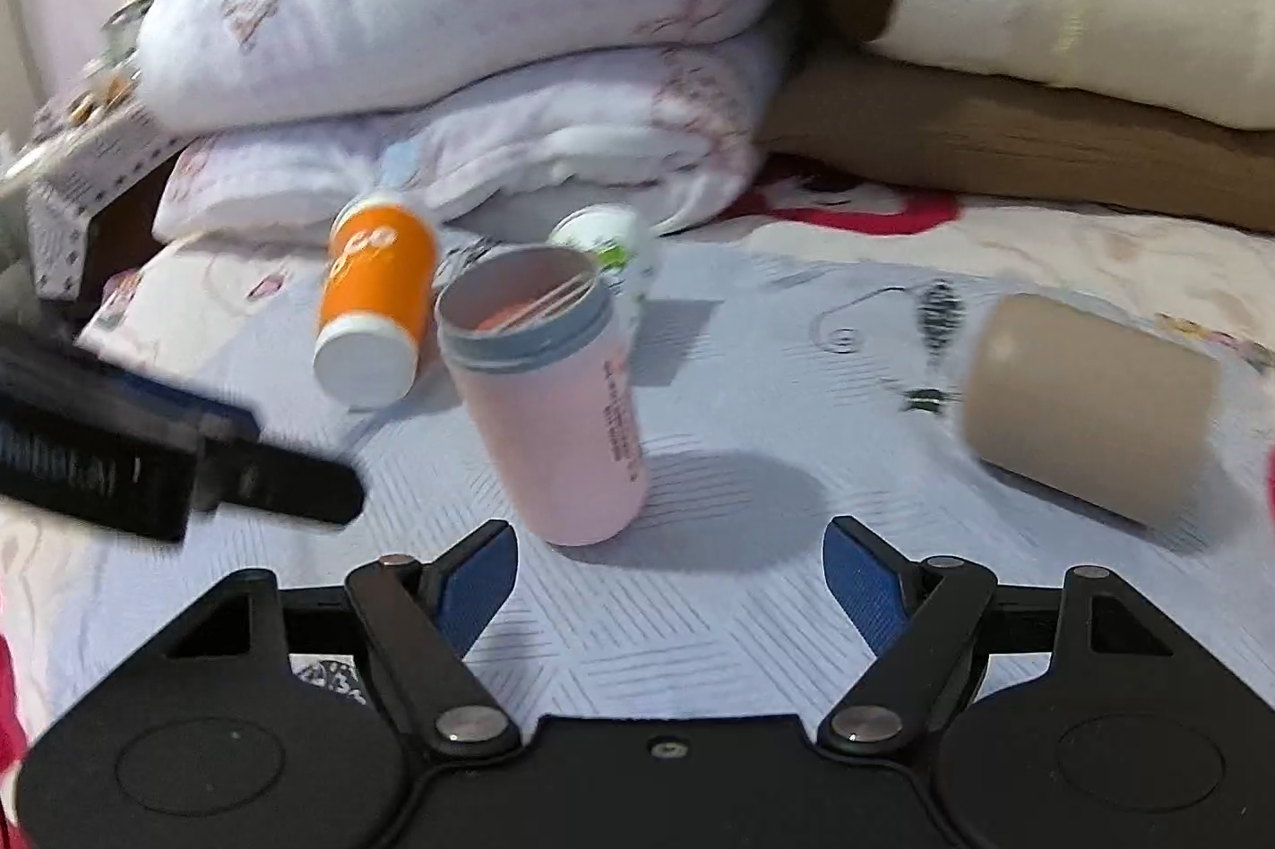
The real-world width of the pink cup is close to 2 in.
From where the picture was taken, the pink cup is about 8 in away.
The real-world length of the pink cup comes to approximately 5 in.
